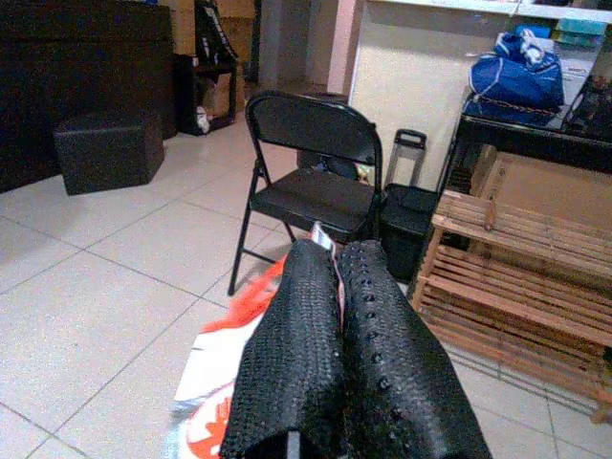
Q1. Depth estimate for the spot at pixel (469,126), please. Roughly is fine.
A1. 106 centimetres

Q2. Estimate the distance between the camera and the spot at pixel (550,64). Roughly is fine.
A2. 122 centimetres

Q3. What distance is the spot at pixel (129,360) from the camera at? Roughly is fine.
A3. 100 centimetres

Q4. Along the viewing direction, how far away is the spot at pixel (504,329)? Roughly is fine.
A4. 117 centimetres

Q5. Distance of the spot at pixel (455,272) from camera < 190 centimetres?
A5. yes

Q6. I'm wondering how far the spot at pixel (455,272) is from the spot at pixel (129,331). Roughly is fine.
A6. 92 centimetres

